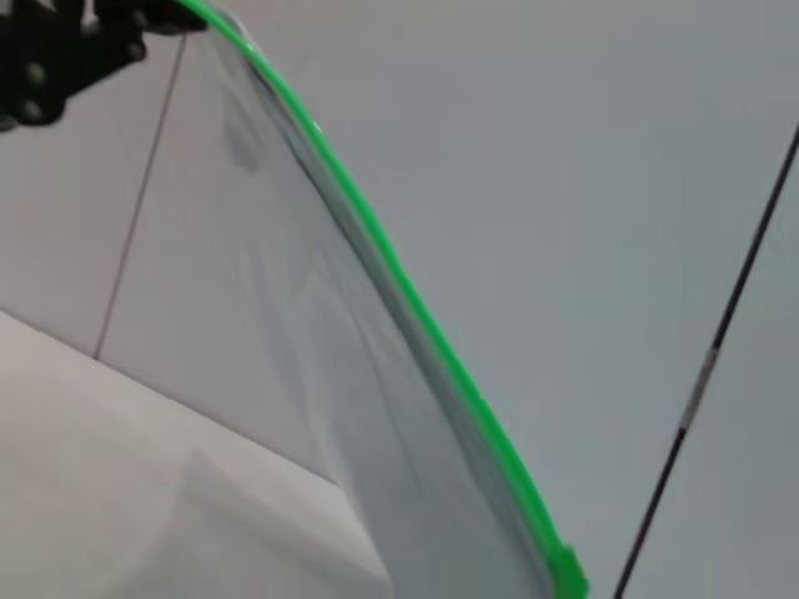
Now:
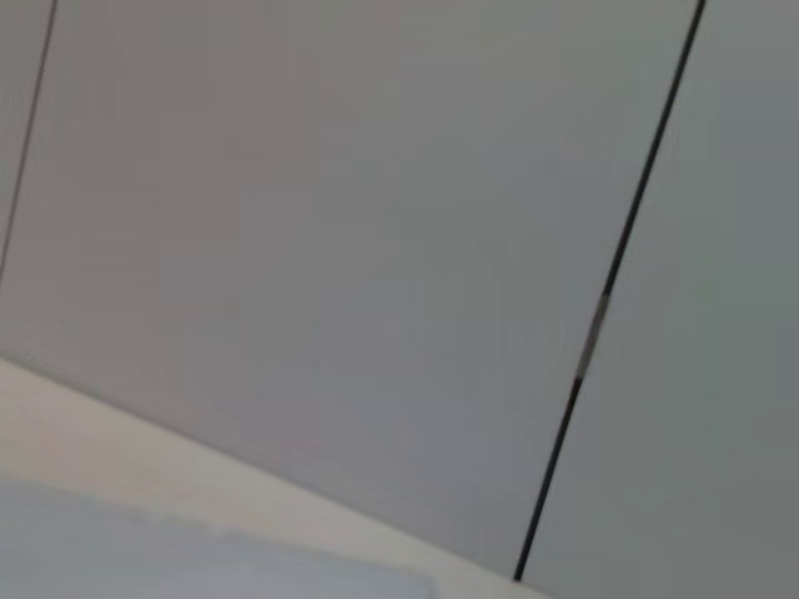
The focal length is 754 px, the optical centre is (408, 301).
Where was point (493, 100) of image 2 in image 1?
[610, 147]
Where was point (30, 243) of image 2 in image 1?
[153, 262]
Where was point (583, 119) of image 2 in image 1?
[702, 170]
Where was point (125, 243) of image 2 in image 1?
[241, 267]
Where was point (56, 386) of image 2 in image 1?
[167, 398]
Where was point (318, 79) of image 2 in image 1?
[436, 120]
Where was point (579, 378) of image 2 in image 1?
[684, 429]
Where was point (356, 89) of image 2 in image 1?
[472, 131]
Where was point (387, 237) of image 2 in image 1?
[494, 276]
